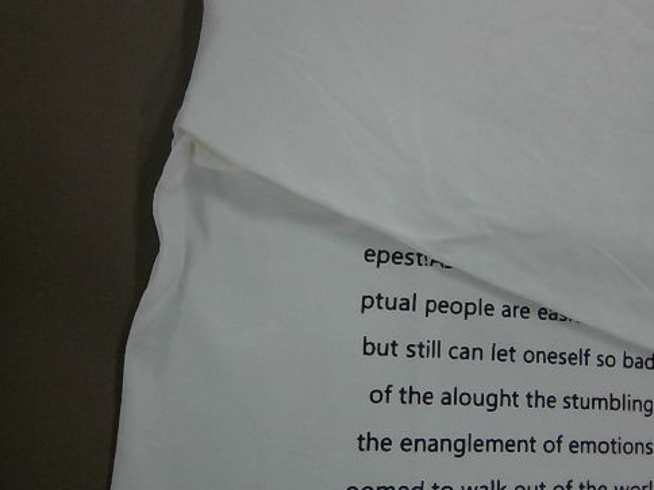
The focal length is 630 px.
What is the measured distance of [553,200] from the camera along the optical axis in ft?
1.106

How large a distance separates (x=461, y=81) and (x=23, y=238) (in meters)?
0.226

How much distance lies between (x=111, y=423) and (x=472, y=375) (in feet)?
0.561

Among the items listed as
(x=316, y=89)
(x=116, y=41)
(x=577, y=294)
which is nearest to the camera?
(x=116, y=41)

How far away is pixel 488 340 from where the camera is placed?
0.316 m

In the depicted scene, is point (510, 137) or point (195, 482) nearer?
point (195, 482)

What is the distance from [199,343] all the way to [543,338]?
0.175 meters

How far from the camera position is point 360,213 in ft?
1.005

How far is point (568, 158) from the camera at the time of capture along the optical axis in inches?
13.53

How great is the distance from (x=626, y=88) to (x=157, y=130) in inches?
10.19

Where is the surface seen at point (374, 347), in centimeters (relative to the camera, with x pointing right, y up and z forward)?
(2.3, -4.9, 29.9)

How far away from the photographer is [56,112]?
10.89 inches

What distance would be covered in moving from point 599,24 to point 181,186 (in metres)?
0.252

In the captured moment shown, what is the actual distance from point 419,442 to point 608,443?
107 mm

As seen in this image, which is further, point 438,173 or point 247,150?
point 438,173

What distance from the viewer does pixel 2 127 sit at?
27.0 centimetres

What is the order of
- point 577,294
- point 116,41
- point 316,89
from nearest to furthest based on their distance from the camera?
point 116,41 < point 316,89 < point 577,294

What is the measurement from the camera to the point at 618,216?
1.139 ft

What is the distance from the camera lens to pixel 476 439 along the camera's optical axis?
307mm

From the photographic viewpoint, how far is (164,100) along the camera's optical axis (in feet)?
0.952

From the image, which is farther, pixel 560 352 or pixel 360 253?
pixel 560 352

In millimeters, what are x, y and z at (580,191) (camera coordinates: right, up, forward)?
(136, 29, 343)

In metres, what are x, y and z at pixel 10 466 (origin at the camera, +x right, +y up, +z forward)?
(-0.130, -0.091, 0.252)
